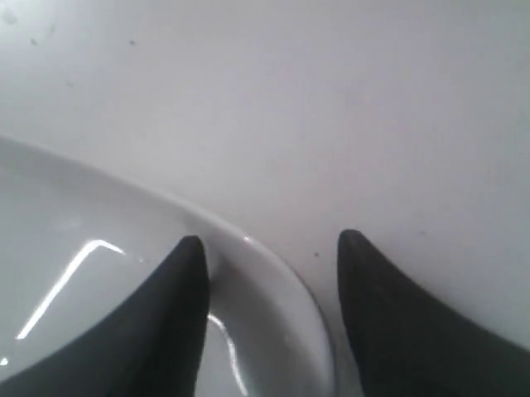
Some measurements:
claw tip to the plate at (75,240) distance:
0.068m
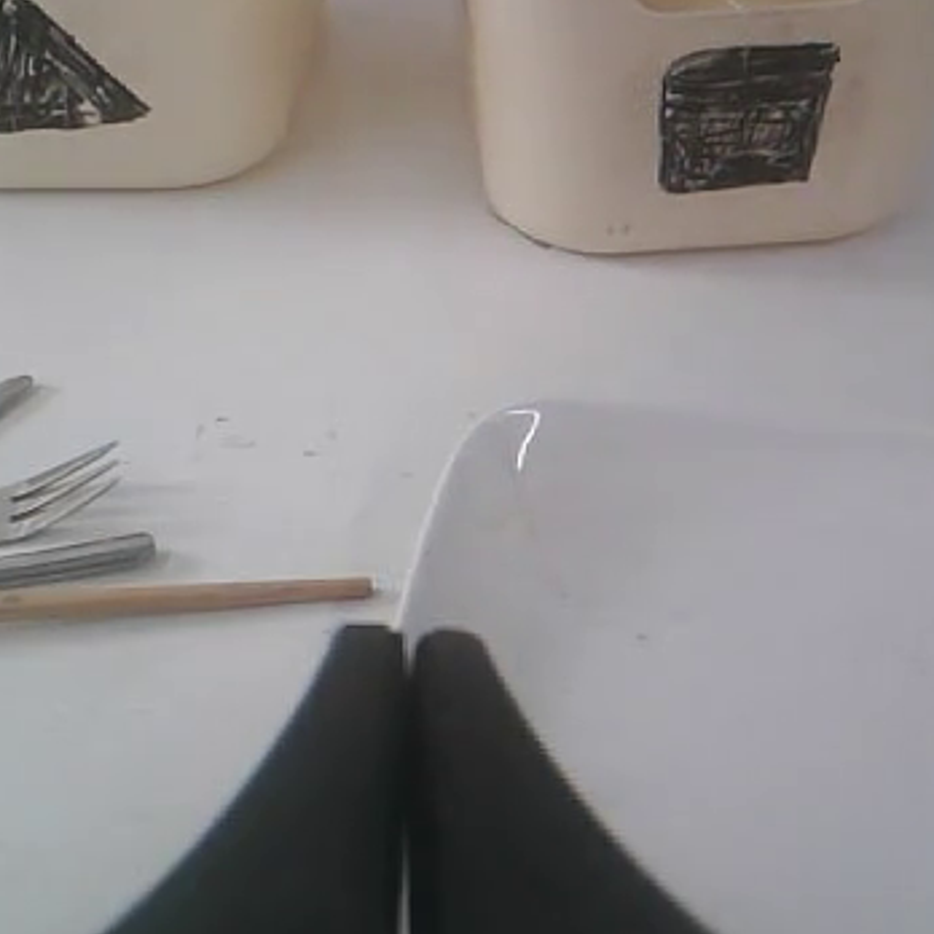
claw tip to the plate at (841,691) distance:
0.236m
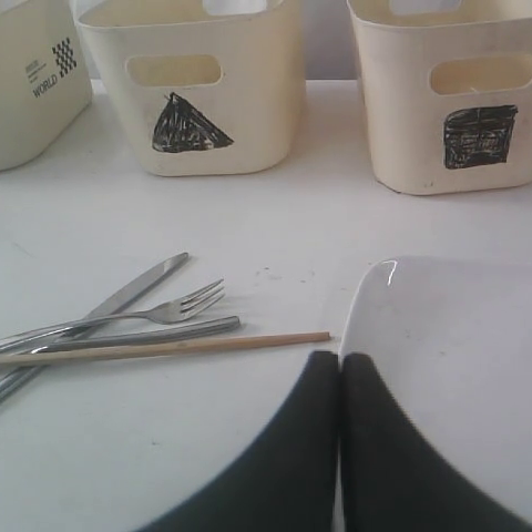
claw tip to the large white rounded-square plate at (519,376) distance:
0.233m
